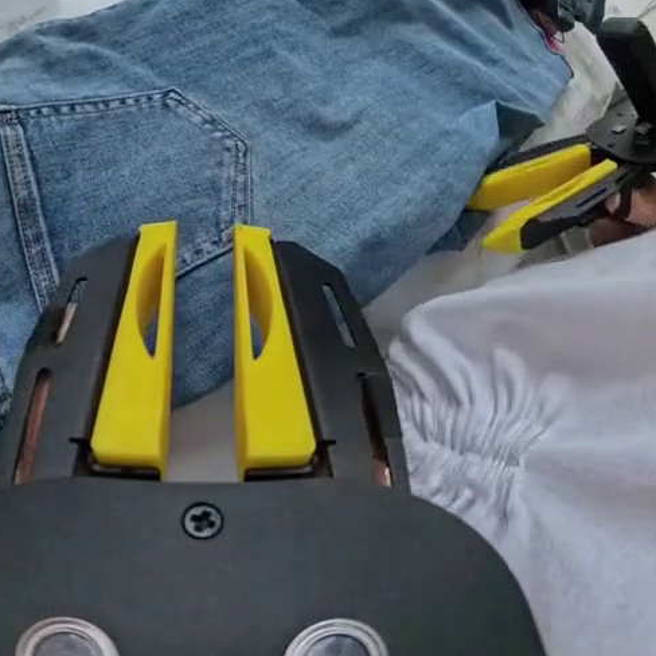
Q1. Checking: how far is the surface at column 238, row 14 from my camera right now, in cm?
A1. Somewhere near 26.6 cm.

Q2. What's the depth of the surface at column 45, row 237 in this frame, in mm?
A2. About 188 mm from the camera.

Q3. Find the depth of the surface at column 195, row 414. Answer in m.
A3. It's roughly 0.271 m from the lens.

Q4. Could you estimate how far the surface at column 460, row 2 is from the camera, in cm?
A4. That's 48.1 cm.

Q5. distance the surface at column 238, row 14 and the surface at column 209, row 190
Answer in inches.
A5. About 7.8 in, straight-line.

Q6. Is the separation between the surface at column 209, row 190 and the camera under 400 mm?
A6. yes

